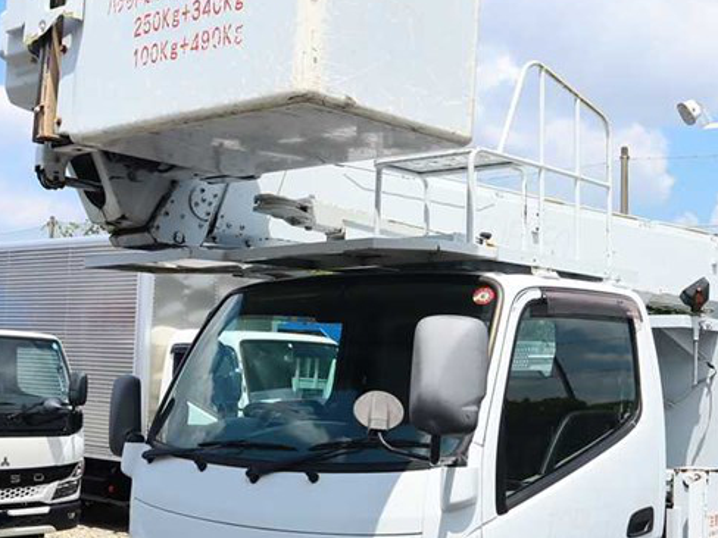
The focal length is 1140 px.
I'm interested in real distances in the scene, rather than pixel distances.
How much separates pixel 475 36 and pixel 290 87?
96 cm

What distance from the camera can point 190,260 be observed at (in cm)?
513

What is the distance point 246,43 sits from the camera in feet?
13.2

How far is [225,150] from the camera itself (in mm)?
4764

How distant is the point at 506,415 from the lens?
165 inches

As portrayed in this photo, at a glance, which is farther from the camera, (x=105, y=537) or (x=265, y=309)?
(x=105, y=537)

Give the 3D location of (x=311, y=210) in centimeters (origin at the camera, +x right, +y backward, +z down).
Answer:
(-22, -541, -27)

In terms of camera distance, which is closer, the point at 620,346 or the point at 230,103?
the point at 230,103

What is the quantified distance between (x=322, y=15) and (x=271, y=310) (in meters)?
1.55

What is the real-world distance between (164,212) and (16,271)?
359 inches

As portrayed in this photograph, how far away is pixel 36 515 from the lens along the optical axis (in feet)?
33.6

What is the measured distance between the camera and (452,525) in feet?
12.9

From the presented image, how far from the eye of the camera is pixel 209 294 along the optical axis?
1168 cm

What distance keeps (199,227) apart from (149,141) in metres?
0.81

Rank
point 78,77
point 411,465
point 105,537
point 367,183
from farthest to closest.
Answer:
point 105,537, point 367,183, point 78,77, point 411,465

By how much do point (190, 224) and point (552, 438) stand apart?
207 cm

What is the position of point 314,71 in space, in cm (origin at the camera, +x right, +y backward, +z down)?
(-15, -382, -66)

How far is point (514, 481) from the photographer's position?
165 inches

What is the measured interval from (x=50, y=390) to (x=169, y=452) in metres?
6.67

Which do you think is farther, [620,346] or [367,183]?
[367,183]

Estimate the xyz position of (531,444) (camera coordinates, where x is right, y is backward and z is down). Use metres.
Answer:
(0.66, -4.28, 0.67)

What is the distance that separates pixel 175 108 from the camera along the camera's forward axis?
14.1 feet

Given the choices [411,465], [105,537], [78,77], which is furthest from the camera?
[105,537]
